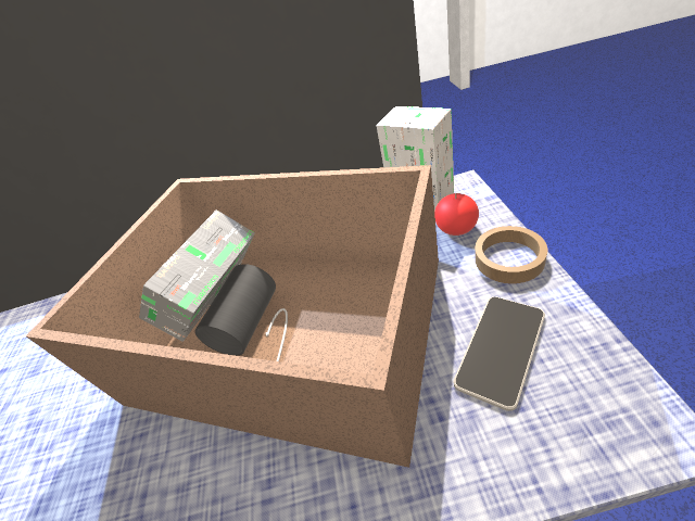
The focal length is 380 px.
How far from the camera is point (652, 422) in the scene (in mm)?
370

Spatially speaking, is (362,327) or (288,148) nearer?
(362,327)

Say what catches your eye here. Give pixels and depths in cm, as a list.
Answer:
- box (419,143): 56.6 cm
- phone (500,353): 44.7 cm

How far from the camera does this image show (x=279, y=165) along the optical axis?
100.9 centimetres

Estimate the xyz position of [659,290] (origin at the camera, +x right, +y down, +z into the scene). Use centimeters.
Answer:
(120.9, 11.6, 146.1)

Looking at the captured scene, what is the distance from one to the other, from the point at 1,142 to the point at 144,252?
633 mm

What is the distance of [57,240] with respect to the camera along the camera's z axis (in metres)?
1.031

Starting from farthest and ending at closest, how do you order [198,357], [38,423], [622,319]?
[622,319]
[38,423]
[198,357]

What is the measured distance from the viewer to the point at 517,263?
54.8 centimetres

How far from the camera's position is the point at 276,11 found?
2.572ft

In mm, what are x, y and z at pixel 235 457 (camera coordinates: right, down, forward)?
(-130, 228, 437)

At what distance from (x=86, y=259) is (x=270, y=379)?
1041 millimetres

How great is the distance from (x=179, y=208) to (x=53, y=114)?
20.04 inches

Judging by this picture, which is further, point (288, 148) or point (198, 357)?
point (288, 148)

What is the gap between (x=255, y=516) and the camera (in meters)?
0.389

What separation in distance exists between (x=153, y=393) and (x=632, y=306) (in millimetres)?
1650

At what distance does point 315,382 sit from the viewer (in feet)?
0.972

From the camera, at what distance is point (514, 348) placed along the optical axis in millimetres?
447
